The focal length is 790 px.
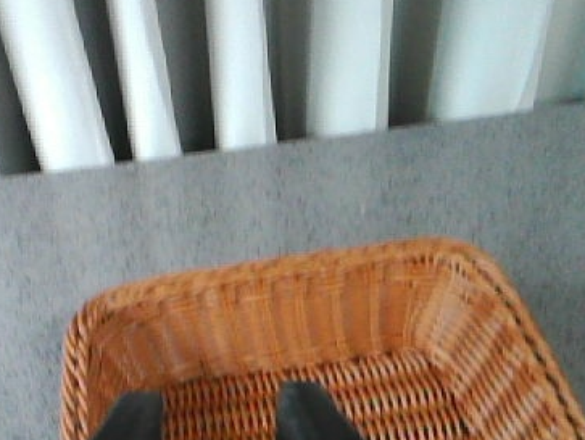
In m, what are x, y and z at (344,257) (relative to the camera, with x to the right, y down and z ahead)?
(0.030, 0.021, 0.459)

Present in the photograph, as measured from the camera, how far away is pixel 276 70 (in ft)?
2.08

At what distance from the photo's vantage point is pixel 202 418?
443mm

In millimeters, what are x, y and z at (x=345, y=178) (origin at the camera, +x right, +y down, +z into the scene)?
(41, -33, 623)

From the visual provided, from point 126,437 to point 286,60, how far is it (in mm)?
558

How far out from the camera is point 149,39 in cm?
57.4

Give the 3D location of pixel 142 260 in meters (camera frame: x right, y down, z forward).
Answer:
(-0.107, 0.029, 0.558)

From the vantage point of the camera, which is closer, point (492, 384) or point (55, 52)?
point (492, 384)

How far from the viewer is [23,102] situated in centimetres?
60.6

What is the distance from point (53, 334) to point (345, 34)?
0.31 m

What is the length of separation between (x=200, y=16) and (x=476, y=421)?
35.5 cm

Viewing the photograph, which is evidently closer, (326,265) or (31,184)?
(326,265)

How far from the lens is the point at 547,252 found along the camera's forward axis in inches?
22.01

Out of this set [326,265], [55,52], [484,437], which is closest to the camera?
[484,437]

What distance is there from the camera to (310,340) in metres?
0.47

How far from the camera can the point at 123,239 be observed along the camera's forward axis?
57.4cm

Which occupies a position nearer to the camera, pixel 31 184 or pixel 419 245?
pixel 419 245

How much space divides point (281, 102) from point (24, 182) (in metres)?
0.22

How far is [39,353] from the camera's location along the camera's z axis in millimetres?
496

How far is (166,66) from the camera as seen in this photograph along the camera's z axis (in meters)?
0.60

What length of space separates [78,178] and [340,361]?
0.28 meters

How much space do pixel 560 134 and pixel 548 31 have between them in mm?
82

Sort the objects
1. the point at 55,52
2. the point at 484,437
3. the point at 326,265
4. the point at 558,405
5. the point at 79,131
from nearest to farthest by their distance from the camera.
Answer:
the point at 558,405 → the point at 484,437 → the point at 326,265 → the point at 55,52 → the point at 79,131
